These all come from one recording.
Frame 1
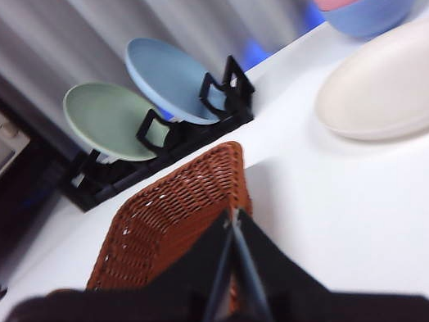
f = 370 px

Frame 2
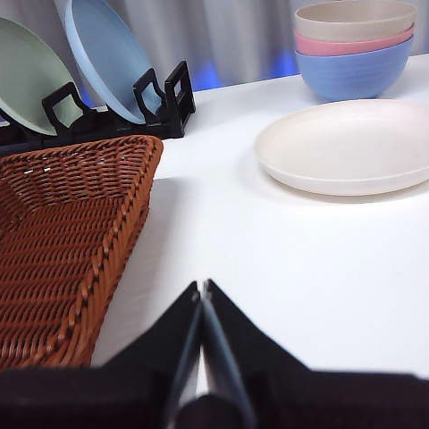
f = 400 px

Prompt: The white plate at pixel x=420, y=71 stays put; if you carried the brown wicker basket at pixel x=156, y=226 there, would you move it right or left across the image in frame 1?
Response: right

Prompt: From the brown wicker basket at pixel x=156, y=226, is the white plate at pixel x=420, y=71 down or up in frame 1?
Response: up

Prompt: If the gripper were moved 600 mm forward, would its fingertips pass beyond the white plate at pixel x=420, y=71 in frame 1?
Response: Yes

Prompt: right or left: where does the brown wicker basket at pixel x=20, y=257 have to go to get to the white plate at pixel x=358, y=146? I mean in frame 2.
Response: right

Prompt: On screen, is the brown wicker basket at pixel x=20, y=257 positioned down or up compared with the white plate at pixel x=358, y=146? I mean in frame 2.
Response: down

